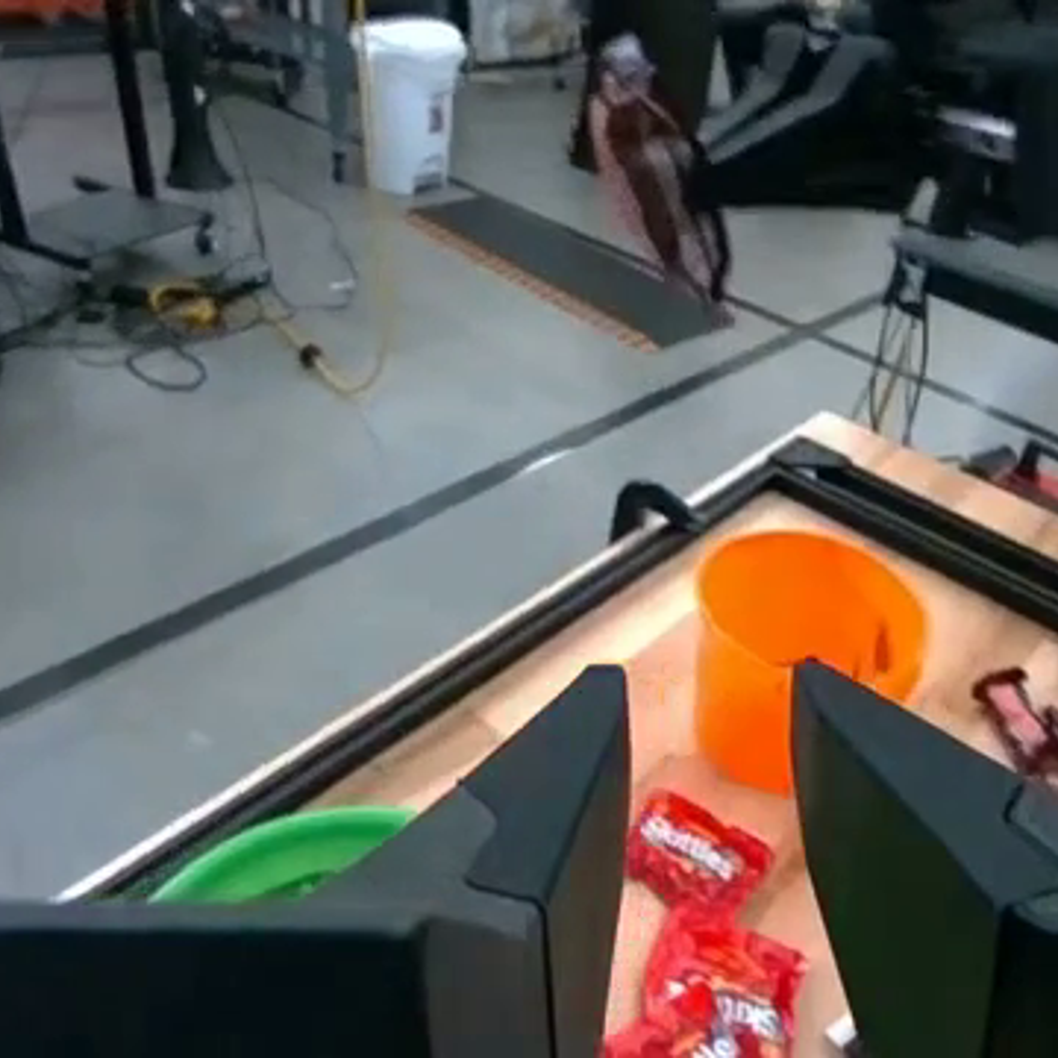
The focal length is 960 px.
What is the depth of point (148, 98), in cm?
382.1
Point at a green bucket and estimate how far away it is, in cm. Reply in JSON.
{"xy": [274, 862], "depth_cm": 39.2}
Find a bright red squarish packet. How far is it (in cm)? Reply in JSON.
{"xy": [697, 856], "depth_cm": 54.6}
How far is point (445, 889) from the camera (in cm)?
6.0
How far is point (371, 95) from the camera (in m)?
3.849
